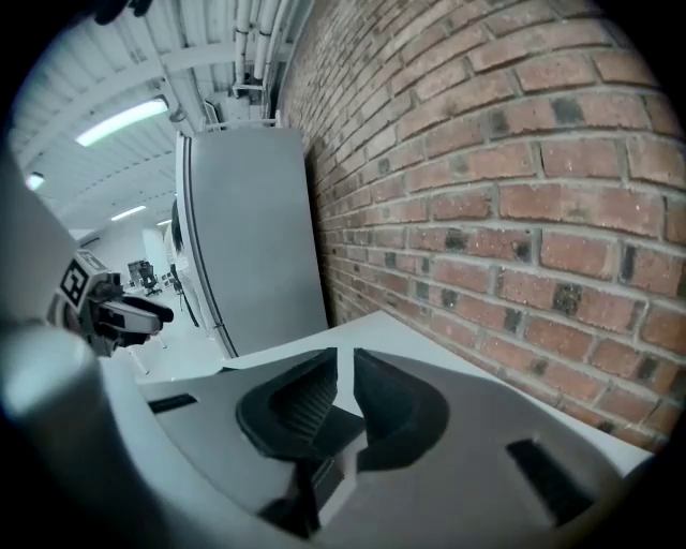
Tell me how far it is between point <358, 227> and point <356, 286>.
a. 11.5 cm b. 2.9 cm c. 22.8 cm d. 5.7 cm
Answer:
c. 22.8 cm
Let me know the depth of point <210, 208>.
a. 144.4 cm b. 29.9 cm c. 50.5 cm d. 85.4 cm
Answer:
c. 50.5 cm
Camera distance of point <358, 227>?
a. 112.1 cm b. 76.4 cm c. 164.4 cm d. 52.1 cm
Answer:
d. 52.1 cm
